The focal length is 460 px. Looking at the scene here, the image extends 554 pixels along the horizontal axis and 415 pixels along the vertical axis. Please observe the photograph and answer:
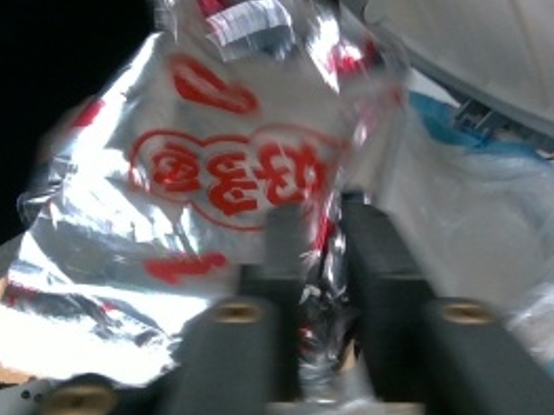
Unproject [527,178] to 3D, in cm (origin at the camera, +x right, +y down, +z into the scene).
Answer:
(10.4, -1.2, 18.9)

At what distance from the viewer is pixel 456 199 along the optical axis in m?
0.22

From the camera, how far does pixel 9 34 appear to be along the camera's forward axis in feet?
3.52

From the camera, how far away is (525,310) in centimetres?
13.6

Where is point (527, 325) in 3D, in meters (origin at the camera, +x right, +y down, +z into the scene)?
(0.075, 0.035, 0.135)

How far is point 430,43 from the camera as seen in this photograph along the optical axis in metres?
0.22

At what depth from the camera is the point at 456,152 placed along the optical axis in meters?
0.21

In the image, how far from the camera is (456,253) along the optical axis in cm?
22.1

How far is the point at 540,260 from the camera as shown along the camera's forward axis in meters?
0.17

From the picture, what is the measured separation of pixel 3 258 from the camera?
1456 millimetres

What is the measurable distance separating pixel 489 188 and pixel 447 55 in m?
0.07

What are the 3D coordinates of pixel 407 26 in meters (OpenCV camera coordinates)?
(0.066, -0.092, 0.232)

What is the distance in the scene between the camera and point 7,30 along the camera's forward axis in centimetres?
106.6
